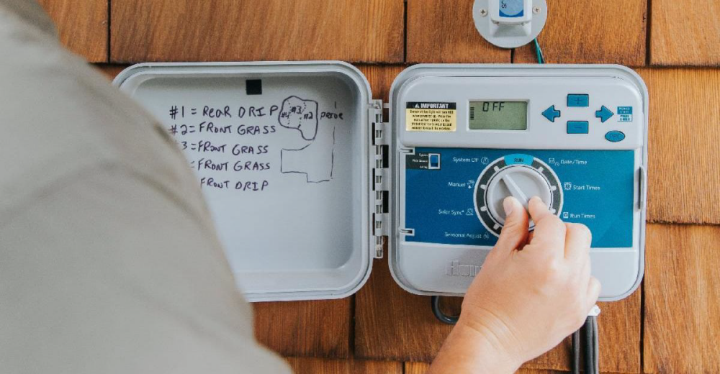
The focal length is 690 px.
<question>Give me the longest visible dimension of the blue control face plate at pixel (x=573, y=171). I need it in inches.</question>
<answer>about 8.2 in</answer>
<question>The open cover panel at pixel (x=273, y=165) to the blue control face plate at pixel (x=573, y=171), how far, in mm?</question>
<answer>about 295 mm</answer>
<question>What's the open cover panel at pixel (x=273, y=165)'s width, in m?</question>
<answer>about 0.279 m</answer>
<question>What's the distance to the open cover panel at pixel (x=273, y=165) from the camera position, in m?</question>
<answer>about 0.709 m</answer>
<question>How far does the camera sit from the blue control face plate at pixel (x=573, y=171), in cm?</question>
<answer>about 62.9 cm</answer>
